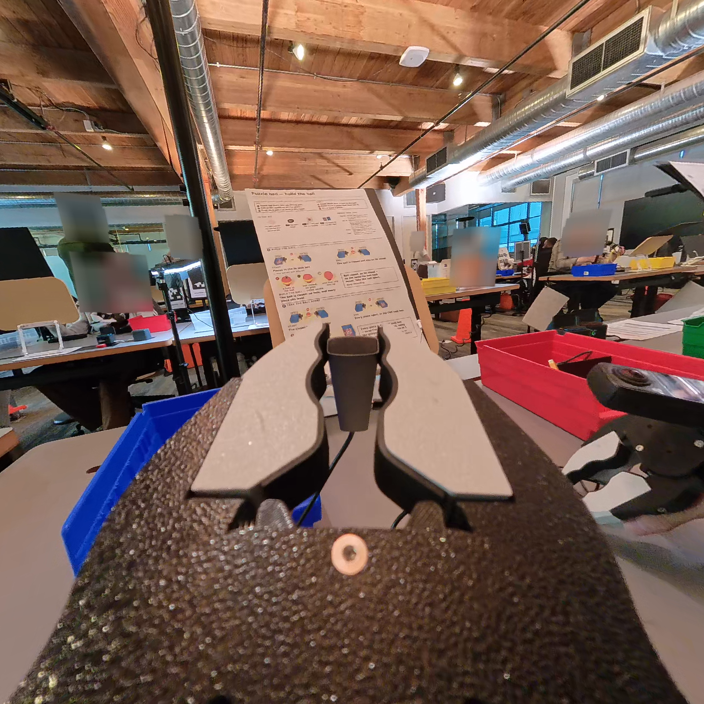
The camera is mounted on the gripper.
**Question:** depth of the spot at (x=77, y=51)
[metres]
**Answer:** 3.05

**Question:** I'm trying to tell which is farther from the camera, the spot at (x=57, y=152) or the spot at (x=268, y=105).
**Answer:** spot at (x=57, y=152)

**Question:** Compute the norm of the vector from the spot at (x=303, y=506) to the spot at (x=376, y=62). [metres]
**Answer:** 5.03

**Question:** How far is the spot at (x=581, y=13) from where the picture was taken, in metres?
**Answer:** 3.19

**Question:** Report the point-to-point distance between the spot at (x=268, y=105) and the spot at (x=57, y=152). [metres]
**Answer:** 3.94

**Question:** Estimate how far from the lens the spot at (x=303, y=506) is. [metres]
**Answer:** 0.31

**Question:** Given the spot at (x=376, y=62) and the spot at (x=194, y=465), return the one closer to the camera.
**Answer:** spot at (x=194, y=465)

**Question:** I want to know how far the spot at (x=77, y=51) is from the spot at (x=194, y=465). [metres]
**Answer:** 5.15

